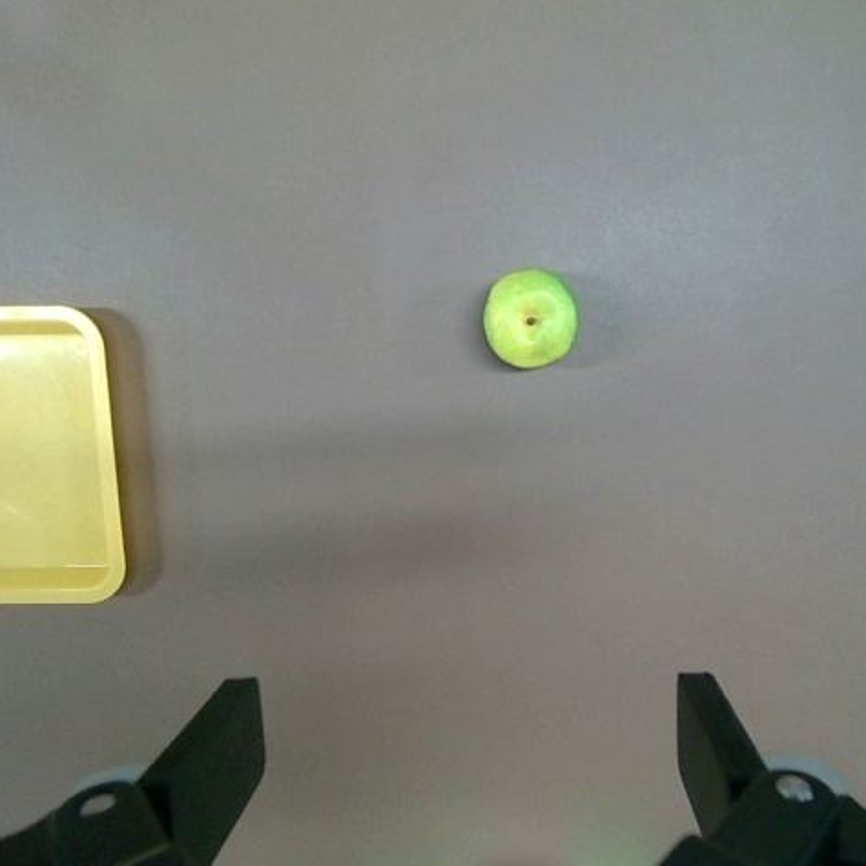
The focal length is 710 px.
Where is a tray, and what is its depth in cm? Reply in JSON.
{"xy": [20, 447], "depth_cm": 63.1}
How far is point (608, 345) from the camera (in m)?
0.610
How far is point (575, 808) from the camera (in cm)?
68.1
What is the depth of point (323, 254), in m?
0.603
